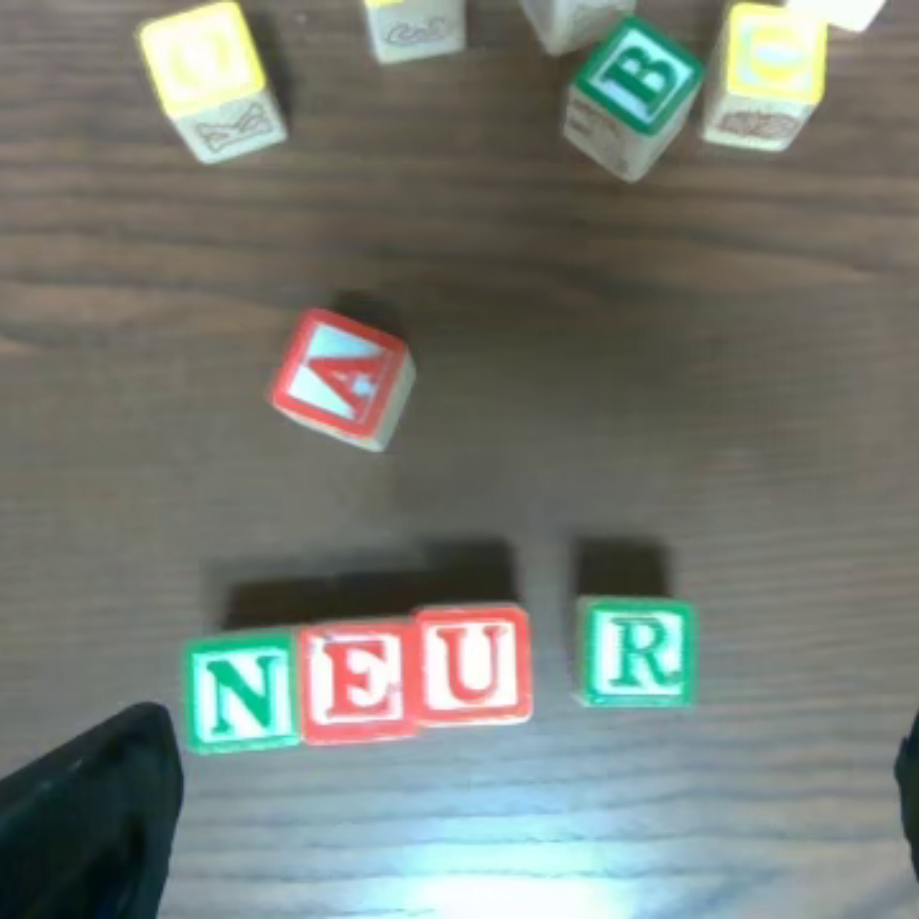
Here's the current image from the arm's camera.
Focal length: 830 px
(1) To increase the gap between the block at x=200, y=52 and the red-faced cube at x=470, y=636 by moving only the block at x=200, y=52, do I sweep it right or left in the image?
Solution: Left
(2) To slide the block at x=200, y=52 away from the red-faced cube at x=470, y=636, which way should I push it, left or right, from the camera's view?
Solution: Left
